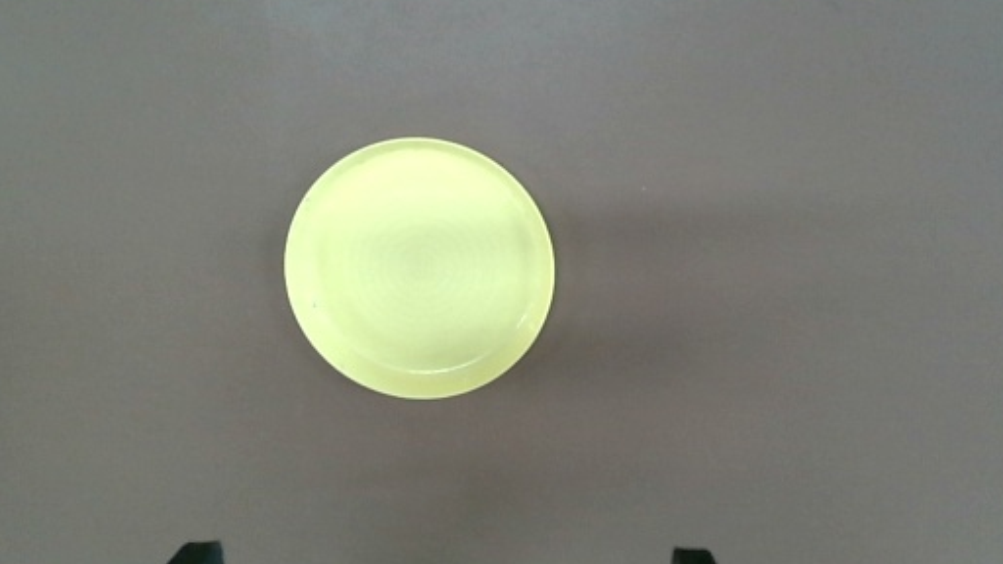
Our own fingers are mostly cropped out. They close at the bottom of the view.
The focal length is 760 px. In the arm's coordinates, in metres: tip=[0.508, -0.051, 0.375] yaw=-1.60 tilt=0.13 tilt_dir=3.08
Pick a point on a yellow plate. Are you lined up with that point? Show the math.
Yellow plate: at (418, 245)
Going straight down, the gripper lands at: (485, 243)
Gap right in the picture ≈ -0.047 m
Gap up in the picture ≈ -0.002 m
Picture right, in the arm's axes = (cos(yaw), sin(yaw)) = (cos(-1.60), sin(-1.60)) = (-0.029, -1.000)
Picture up, in the arm's axes = (-sin(yaw), cos(yaw)) = (1.000, -0.029)
Move = gap right × picture right + gap up × picture up = -0.047 × (-0.029, -1.000) + (-0.002) × (1.000, -0.029) = (-0.001, 0.047) m
New position = tip + move = (0.508, -0.051) + (-0.001, 0.047) = (0.507, -0.004) m
Length of the move = √((-0.001)² + 0.047²) = 0.047 m
Lined up (within 0.02 m)? 0.047 ≥ 0.02, so no
